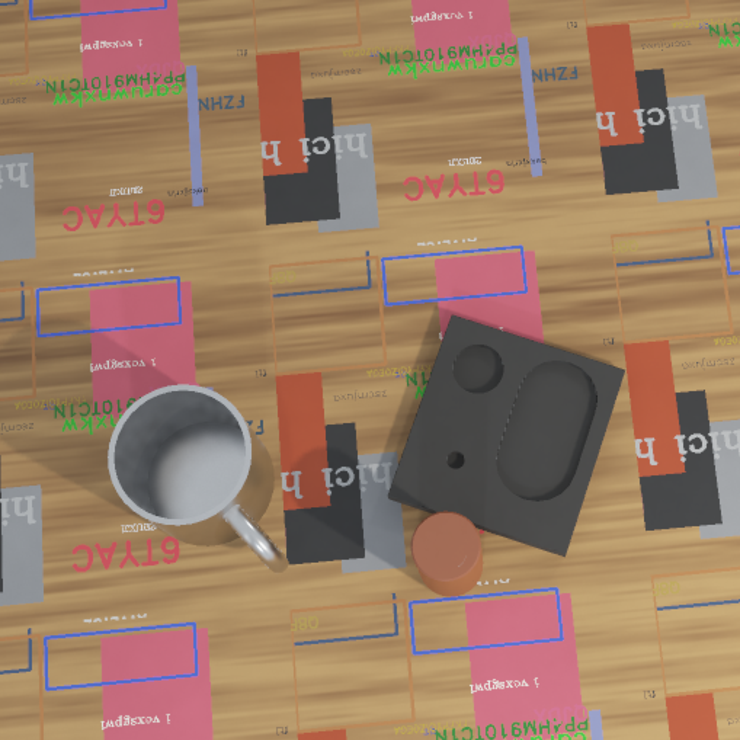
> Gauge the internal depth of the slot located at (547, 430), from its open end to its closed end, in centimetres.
0.5
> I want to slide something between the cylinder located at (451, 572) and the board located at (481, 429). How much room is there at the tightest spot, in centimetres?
0.6
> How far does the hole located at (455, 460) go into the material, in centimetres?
0.5
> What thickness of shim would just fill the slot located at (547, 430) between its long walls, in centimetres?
4.4
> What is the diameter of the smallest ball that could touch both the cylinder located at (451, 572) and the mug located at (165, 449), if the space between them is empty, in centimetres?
6.5
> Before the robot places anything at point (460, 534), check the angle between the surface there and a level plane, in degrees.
0
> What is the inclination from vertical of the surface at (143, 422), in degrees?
0
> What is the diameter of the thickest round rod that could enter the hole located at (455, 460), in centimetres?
1.0
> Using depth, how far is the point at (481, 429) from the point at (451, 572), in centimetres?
10.6
